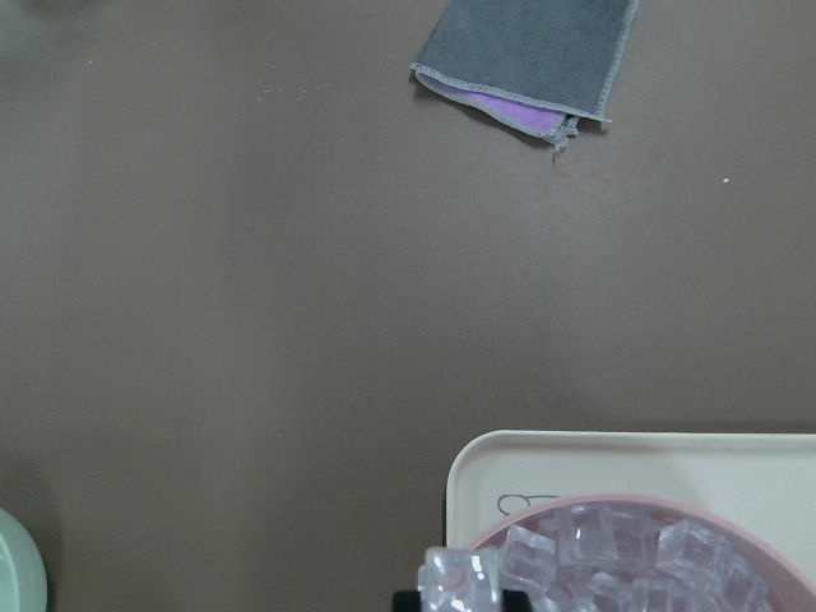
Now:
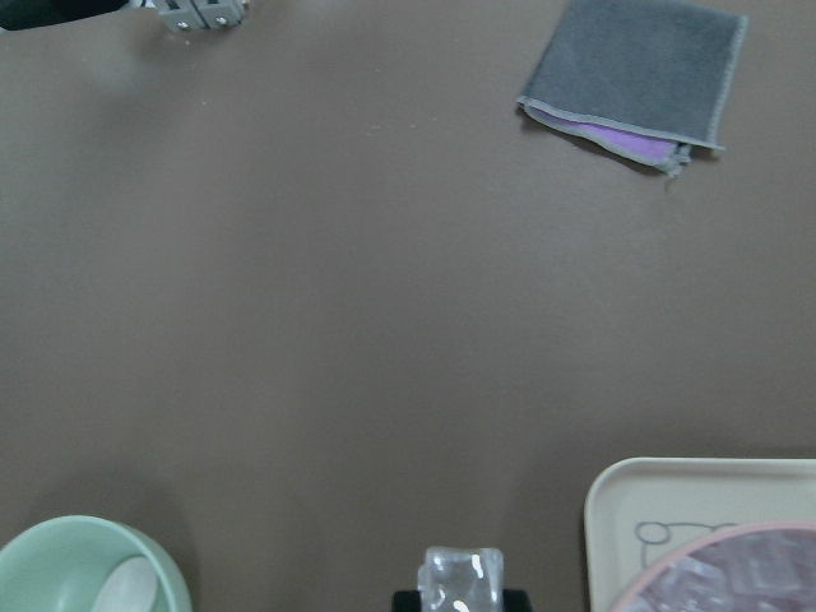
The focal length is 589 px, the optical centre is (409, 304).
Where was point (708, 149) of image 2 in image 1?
[596, 122]
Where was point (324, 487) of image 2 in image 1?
[195, 458]
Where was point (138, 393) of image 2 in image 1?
[10, 361]
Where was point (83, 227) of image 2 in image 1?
out of view
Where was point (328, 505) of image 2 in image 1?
[198, 476]
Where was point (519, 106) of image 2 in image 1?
[411, 73]
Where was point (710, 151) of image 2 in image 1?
[598, 123]
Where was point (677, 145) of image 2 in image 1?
[565, 117]
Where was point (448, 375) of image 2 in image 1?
[325, 346]
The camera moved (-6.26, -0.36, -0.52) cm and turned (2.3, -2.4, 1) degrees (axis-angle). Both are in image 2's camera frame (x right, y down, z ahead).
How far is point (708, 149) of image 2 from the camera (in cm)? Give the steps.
Same point in image 1: (596, 122)
Lens distortion: small
Corrected for the turn = (596, 122) rotated by (-2.3, 2.4, -1) degrees = (618, 142)
Parallax in x = 618 - 708 = -90 px
Pixels from centre = 618 - 409 = 209 px
Depth = (focal length · move right - pixels from centre · move ahead) / parallax = (589 · (-6.26) - 209 · (-0.52)) / (-90) = (-3687.14 - (-108.68)) / (-90) = -3578.46 / (-90) = 39.8 cm
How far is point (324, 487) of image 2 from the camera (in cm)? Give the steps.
Same point in image 1: (195, 458)
Lens distortion: small
Corrected for the turn = (195, 458) rotated by (-2.3, 2.4, -1) degrees = (223, 485)
Parallax in x = 223 - 324 = -101 px
Pixels from centre = 223 - 409 = -186 px
Depth = (focal length · move right - pixels from centre · move ahead) / parallax = (589 · (-6.26) - (-186) · (-0.52)) / (-101) = (-3687.14 - 96.72) / (-101) = -3783.86 / (-101) = 37.5 cm
